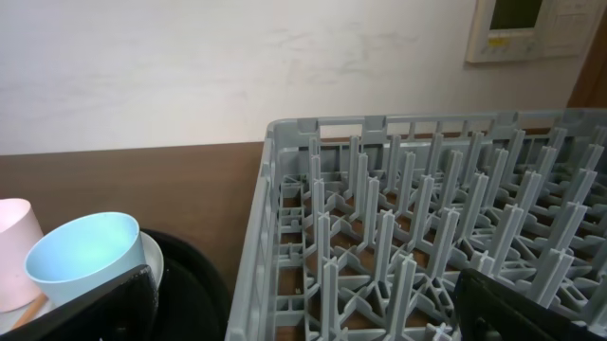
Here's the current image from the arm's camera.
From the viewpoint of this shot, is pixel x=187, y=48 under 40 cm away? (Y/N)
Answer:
N
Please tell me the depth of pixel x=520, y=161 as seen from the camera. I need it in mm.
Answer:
452 mm
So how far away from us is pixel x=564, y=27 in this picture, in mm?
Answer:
561 mm
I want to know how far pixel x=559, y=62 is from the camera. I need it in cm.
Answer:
59.6 cm
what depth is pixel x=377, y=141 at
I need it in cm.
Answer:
45.0 cm
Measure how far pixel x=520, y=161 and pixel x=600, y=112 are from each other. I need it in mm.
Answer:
118 mm
